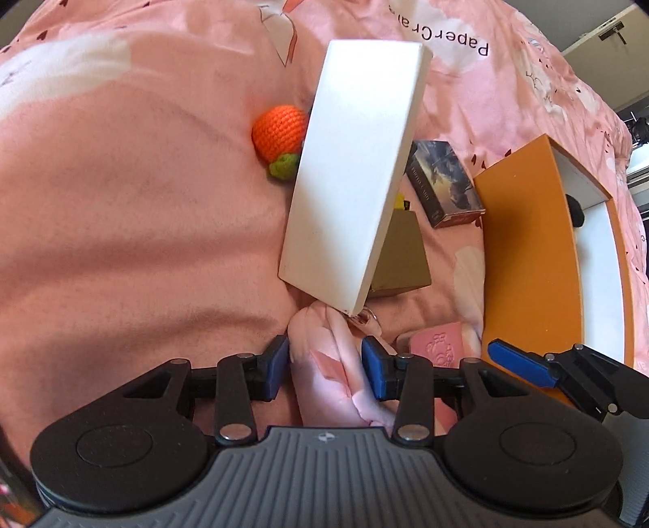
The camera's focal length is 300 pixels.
Find the real distance, not the image one, between the point at x=164, y=378 and the point at x=559, y=141. [centimetres] Round it. 66 cm
For the point at x=559, y=141 and the point at x=467, y=402, whose distance to the camera is larger? the point at x=559, y=141
What's the depth to the point at x=90, y=119? [centimetres] Round it. 8 cm
does the point at x=164, y=378 sit closer to the lens than the point at x=496, y=303 does yes
Please give distance of the point at x=496, y=303 from the point at x=383, y=300. [centimetres] Round it. 13 cm
From the camera's point of view, which is nearer: the point at x=383, y=300 or the point at x=334, y=364? the point at x=334, y=364
